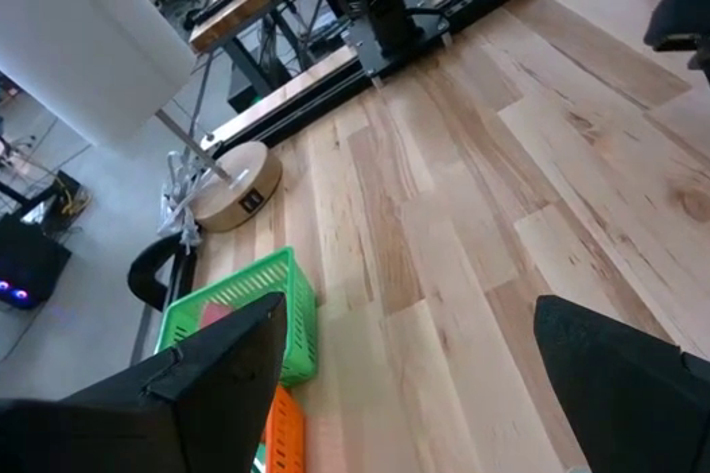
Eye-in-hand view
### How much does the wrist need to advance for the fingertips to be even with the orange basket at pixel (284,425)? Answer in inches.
About 6.0 in, forward only.

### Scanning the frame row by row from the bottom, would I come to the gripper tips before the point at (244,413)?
No.

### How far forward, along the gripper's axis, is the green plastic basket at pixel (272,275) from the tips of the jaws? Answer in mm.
Still 278 mm.

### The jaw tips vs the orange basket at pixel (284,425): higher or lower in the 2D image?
In the 2D image, the jaw tips appear higher than the orange basket at pixel (284,425).

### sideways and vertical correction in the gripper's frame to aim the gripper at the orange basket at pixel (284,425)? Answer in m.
Shift 0.076 m left and 0.170 m down.

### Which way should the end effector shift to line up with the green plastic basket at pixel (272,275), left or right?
Going by the photo, left.

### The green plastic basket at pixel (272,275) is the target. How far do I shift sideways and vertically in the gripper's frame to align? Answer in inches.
Go 4.3 in left and 4.3 in down.

